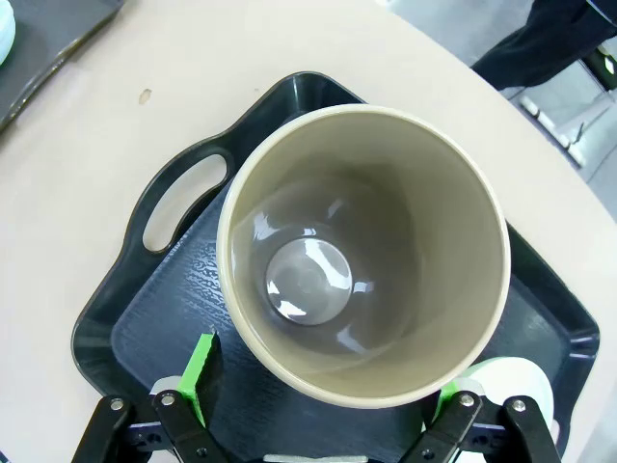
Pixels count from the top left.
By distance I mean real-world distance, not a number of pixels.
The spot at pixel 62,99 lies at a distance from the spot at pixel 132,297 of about 20.3 centimetres.
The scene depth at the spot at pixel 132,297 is 23.0 centimetres.
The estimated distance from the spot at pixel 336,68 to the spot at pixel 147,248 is 22.0 centimetres.
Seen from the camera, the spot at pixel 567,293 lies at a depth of 25.9 centimetres.
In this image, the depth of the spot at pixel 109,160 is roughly 24.8 centimetres.
